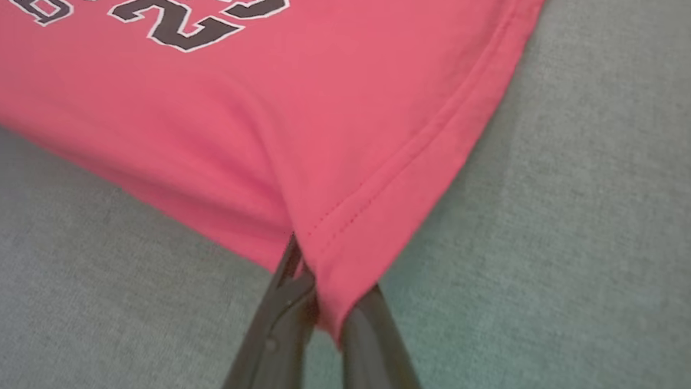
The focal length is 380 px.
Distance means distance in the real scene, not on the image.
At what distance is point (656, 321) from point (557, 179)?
0.217 feet

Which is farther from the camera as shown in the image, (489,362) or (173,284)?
(173,284)

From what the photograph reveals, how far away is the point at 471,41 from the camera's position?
20.2cm

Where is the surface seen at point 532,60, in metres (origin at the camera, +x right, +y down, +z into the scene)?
(0.097, -0.070, 0.203)

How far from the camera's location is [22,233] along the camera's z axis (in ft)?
0.622

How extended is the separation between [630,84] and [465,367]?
16.1cm

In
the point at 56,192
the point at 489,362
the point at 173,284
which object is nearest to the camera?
the point at 489,362

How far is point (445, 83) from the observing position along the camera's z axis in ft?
0.604

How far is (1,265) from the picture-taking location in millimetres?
185

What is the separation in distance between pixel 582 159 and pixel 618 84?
0.051m

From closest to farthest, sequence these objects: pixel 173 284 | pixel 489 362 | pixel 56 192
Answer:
pixel 489 362, pixel 173 284, pixel 56 192

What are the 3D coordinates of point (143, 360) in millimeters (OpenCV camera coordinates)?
(-90, 74, 160)

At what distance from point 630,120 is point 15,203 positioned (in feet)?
1.059

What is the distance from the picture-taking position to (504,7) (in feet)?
0.713

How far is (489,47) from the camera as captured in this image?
199 millimetres

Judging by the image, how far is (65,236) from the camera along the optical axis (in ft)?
0.608

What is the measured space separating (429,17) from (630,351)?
181mm

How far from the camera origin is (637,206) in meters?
0.167

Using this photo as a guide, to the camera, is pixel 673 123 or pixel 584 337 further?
pixel 673 123

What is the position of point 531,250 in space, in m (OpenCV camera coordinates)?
(0.077, 0.023, 0.162)

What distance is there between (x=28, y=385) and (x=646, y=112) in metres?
0.322

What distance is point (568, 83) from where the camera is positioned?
7.70 inches
